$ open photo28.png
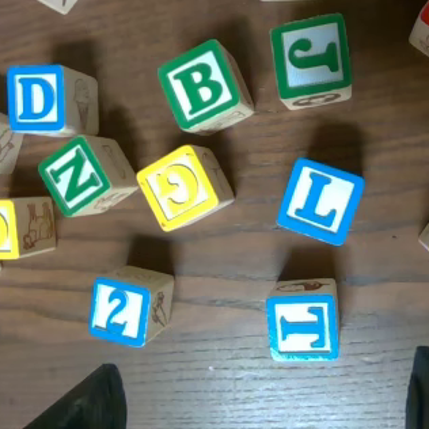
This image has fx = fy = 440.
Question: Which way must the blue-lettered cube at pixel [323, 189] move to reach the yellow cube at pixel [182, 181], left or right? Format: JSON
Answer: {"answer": "left"}

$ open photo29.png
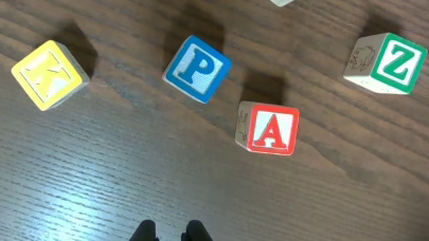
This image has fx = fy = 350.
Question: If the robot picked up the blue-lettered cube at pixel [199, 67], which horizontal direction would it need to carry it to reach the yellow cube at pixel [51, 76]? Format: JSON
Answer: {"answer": "left"}

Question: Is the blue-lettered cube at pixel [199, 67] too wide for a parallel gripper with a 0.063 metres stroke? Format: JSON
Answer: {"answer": false}

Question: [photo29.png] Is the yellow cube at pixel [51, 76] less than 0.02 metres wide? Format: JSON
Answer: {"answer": false}

